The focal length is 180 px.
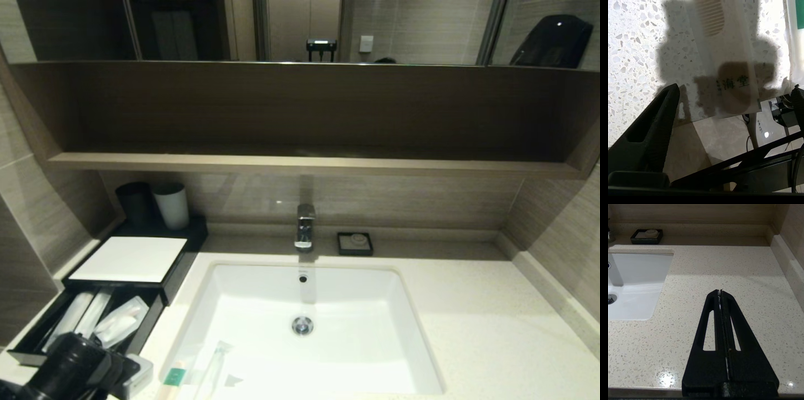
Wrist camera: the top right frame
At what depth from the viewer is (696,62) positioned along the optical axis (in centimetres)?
13.8

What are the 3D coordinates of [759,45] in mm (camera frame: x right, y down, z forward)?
(39, -39, 129)

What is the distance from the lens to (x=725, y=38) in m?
0.13

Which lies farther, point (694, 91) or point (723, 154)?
point (723, 154)

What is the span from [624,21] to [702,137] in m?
1.17

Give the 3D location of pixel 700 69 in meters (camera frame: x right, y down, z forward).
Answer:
(-0.004, -0.022, 0.139)

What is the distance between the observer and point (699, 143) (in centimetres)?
122.7

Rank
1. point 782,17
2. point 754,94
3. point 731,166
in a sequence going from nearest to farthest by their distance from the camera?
point 782,17
point 754,94
point 731,166

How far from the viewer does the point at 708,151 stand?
1.31 metres

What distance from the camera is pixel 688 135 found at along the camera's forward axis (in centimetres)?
105.8

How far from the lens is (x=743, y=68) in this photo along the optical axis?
0.13 metres

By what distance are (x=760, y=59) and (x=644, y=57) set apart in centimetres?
8.8

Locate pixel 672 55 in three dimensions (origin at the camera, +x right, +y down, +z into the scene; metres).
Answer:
(-0.025, -0.032, 0.137)

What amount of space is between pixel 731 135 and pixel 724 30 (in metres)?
1.17

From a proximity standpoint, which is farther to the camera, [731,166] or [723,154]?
[723,154]

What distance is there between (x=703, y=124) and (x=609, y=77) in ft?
3.47

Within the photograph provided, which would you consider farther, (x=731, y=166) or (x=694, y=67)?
(x=731, y=166)

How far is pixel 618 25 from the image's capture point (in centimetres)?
13.2

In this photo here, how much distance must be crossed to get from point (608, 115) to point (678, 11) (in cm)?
10.6

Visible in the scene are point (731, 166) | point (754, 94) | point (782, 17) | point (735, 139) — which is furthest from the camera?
point (735, 139)

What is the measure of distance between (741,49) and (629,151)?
3.82 inches

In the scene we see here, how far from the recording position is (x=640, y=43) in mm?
136

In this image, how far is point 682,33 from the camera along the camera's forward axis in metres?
0.13
